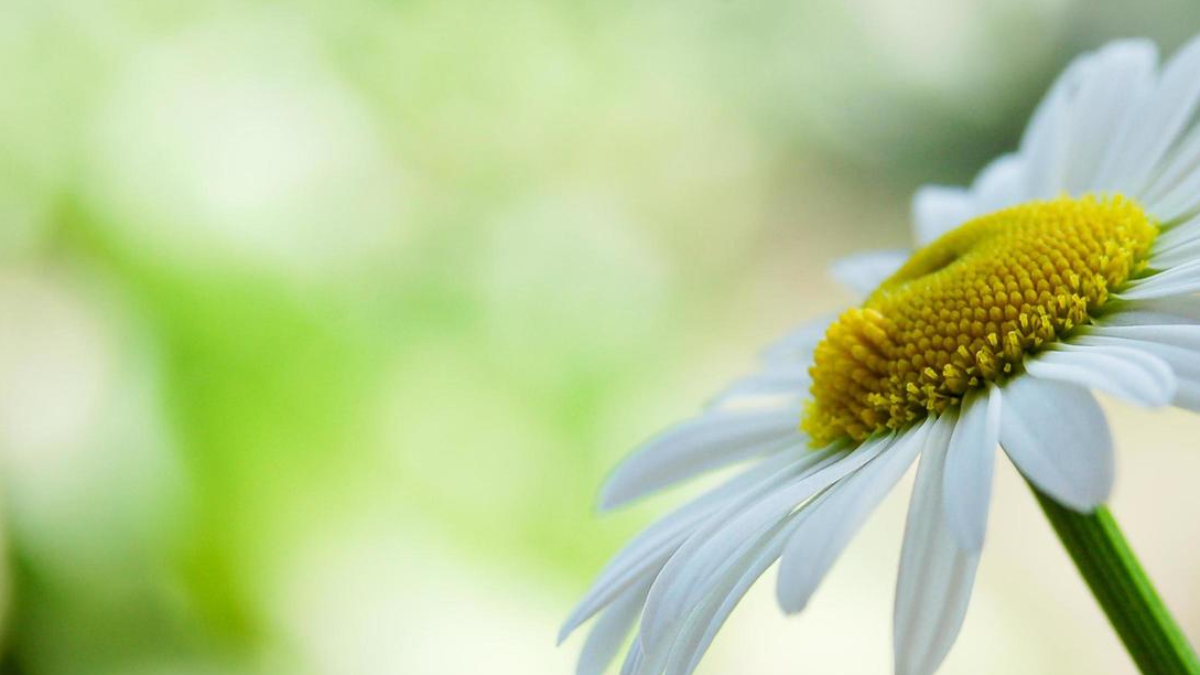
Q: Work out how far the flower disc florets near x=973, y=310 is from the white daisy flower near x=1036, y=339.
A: 0.4 centimeters.
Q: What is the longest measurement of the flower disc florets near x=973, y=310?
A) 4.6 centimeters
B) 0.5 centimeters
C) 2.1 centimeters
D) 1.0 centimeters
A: C)
